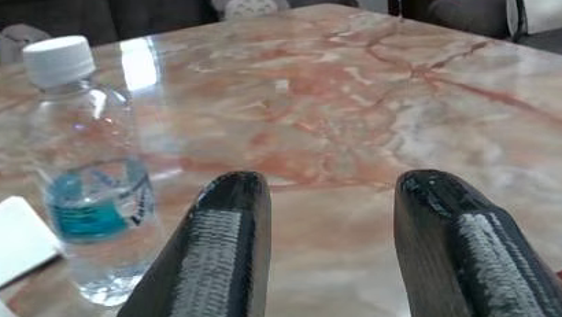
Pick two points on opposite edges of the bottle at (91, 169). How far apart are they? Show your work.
Actual size ≈ 4.6 cm
Edges: (40, 183), (138, 157)
Apparent size = √((138 − 40)² + (183 − 157)²) = 101 px
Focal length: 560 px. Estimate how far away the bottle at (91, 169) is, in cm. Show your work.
Depth = focal length × actual size / apparent size = 560 × 4.6 / 101 = 25.5 cm
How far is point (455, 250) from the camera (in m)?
0.073
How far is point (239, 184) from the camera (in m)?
0.084
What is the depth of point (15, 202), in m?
0.377
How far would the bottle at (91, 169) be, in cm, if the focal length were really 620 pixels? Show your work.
Depth = focal length × actual size / apparent size = 620 × 4.6 / 101 = 28.2 cm
